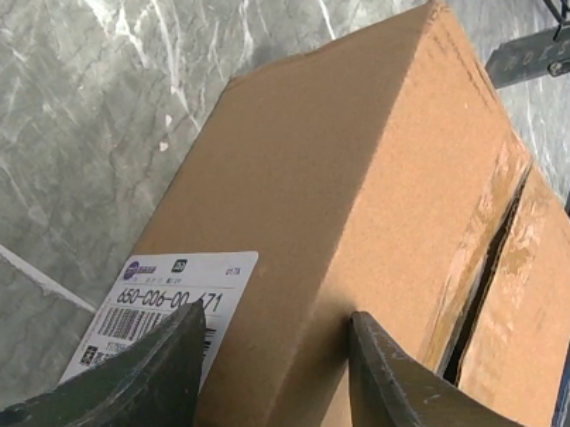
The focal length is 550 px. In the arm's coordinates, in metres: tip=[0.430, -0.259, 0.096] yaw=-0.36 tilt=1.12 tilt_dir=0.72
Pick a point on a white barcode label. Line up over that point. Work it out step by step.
White barcode label: at (158, 283)
Going straight down, the gripper lands at: (273, 321)
Offset right in the image ≈ -0.004 m
Offset up in the image ≈ 0.009 m
Image right, in the arm's axes = (cos(yaw), sin(yaw)) = (cos(-0.36), sin(-0.36)) = (0.936, -0.352)
Image up, in the arm's axes = (-sin(yaw), cos(yaw)) = (0.352, 0.936)
Move = offset right × image right + offset up × image up = -0.004 × (0.936, -0.352) + 0.009 × (0.352, 0.936) = (-0.001, 0.010) m
Target = tip + move = (0.430, -0.259) + (-0.001, 0.010) = (0.429, -0.249) m
Distance to move = √((-0.001)² + 0.010²) = 0.010 m
Already lined up (within 0.02 m)? 0.010 < 0.02, so yes
